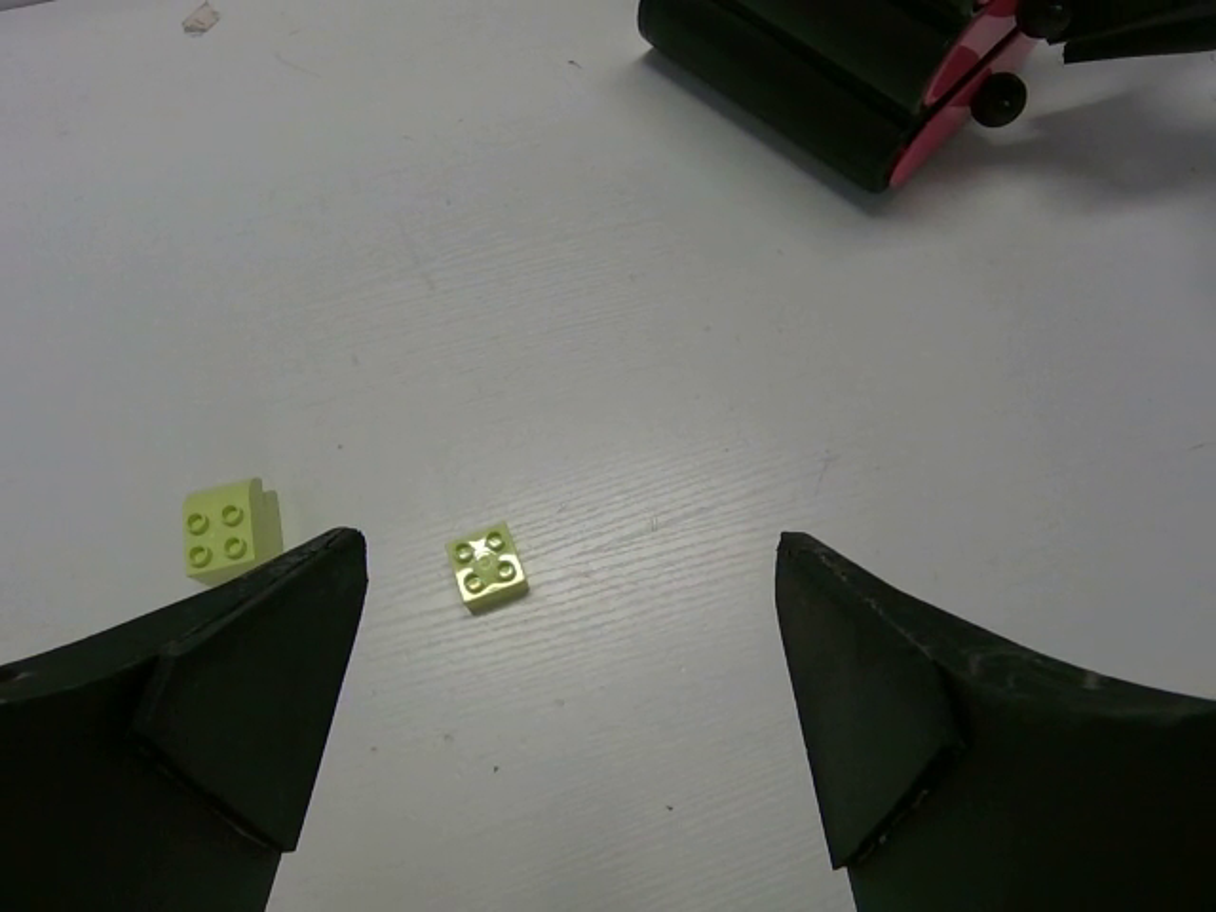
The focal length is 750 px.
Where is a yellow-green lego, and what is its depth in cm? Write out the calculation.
Pixel: (230, 521)
Opposite edges: (184, 541), (279, 522)
Size in pixels = √((279 - 184)² + (541 - 522)²) = 97 px
True size ≈ 4.5 cm
Depth = focal length × true size / size in pixels = 750 × 4.5 / 97 = 34.8 cm
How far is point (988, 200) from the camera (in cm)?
46.4
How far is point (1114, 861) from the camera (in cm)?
5.6
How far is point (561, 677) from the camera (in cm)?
35.8
